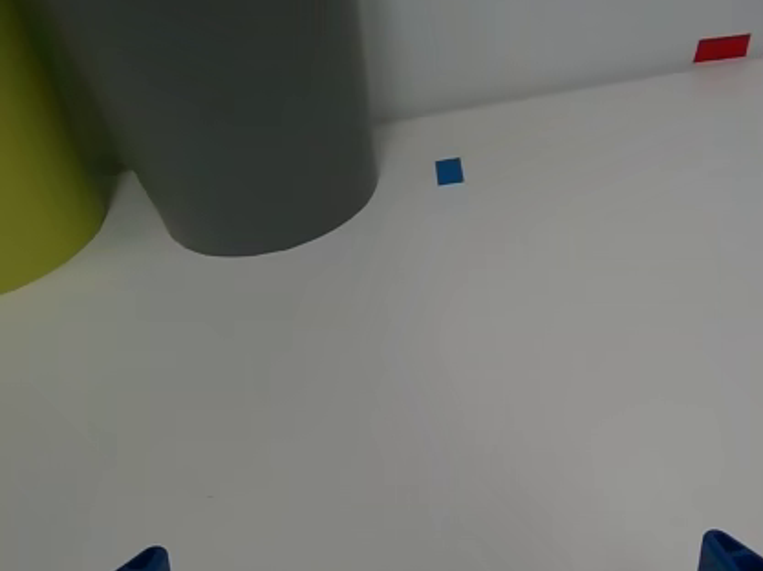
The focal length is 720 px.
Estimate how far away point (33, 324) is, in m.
0.481
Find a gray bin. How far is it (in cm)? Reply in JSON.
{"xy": [211, 22], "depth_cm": 39.0}
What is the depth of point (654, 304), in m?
0.381
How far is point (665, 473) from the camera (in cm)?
30.1
